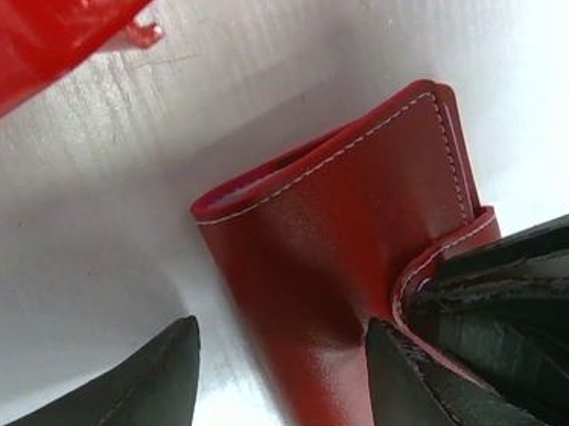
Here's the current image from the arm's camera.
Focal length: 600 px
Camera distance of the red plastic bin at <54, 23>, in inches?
2.3in
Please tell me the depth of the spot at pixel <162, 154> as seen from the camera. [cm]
13.7cm
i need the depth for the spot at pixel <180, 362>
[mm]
122mm
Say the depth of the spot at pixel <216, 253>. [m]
0.147m
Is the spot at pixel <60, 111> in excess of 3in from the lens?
yes
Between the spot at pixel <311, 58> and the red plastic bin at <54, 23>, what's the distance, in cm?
9.4cm
